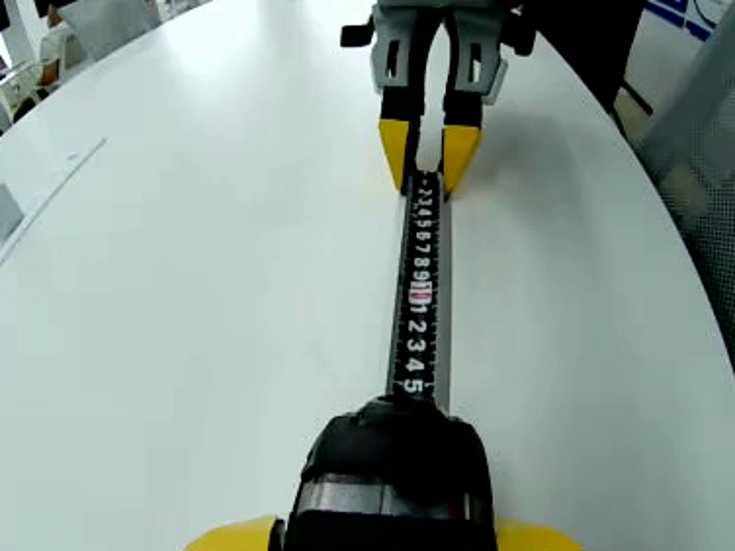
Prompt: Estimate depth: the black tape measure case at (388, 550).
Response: 67 mm.

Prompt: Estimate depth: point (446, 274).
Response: 221 mm.

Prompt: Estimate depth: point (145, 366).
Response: 200 mm.

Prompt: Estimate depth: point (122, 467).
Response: 160 mm.

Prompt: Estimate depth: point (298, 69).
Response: 485 mm.

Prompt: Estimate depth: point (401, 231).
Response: 248 mm.

